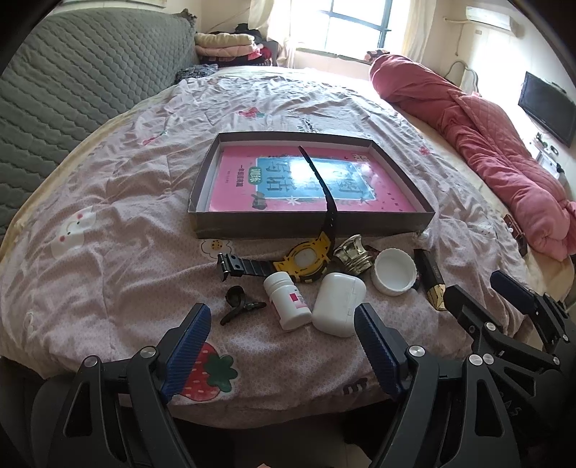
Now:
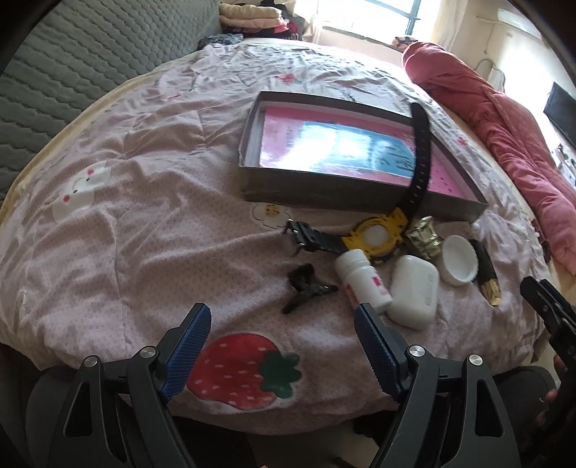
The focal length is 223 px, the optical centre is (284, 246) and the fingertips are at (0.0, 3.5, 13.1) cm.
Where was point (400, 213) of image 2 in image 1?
[325, 236]
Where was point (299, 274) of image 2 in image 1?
[231, 294]
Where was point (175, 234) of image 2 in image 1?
[144, 267]
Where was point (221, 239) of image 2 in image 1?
[176, 270]
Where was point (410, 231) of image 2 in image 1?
[337, 250]
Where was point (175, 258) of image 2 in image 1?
[143, 286]
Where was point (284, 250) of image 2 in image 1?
[220, 277]
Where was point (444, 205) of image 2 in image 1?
[381, 221]
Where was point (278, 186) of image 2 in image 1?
[220, 225]
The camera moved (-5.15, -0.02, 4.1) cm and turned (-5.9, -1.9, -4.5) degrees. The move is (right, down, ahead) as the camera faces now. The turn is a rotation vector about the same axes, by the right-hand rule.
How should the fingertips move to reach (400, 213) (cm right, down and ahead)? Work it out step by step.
Match in image 1: (325, 236)
Lens distortion: too large to triangulate
Depth by eye ≈ 17.2 cm
Right of the camera ≈ 10.0 cm
Down from the camera ≈ -2.9 cm
Offset = (right, down, depth) - fingertips = (10.0, -2.9, 17.2) - (0.0, 3.5, 13.1) = (10.0, -6.4, 4.1) cm
Between the fingers? no
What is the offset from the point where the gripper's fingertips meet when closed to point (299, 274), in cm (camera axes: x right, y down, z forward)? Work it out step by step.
Match in image 1: (231, 294)
Lens distortion: small
With the camera's turn undone = (231, 294) rotated by (5.9, 1.9, 4.5) degrees = (237, 266)
Parallax in x = 237 - 299 = -62 px
Pixels from centre = 237 - 284 = -47 px
Depth = (focal length * move right - pixels from centre * move ahead) / parallax = (223 * (-5.15) - (-47) * 4.1) / (-62) = (-1148.45 - (-192.7)) / (-62) = -955.75 / (-62) = 15.4 cm
Right of the camera = (x - centre x) * depth / focal length = (299 - 284) * 15.4 / 223 = 1.0 cm
Down from the camera = (y - centre y) * depth / focal length = (274 - 246) * 15.4 / 223 = 1.9 cm
Offset = (right, down, depth) - fingertips = (1.0, 1.9, 15.4) - (0.0, 3.5, 13.1) = (1.0, -1.6, 2.3) cm
Between the fingers? no
